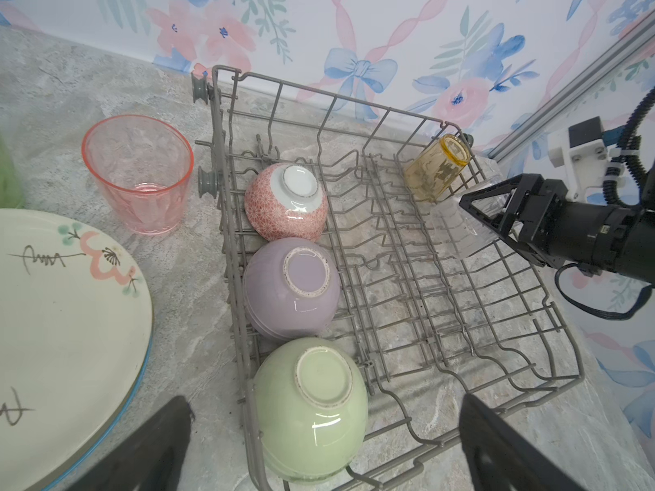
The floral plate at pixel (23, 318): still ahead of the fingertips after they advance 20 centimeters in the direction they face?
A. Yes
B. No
B.

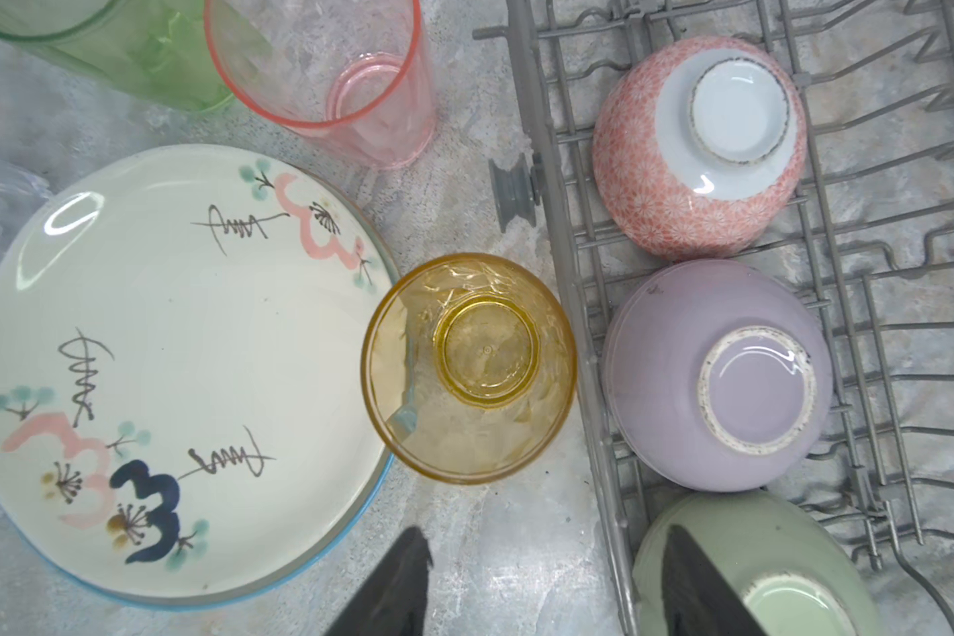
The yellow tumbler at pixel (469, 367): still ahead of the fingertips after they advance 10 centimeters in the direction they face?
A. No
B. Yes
B.

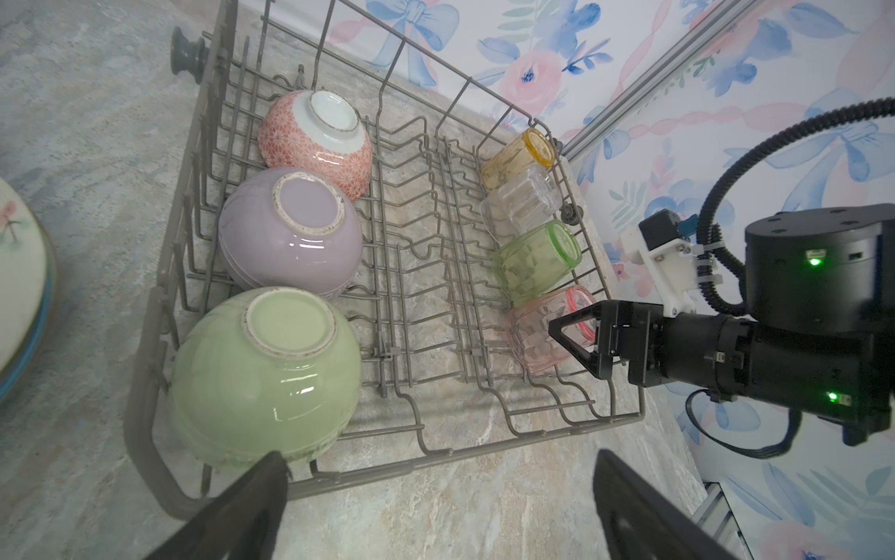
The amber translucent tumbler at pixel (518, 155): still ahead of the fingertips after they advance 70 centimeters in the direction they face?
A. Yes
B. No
B.

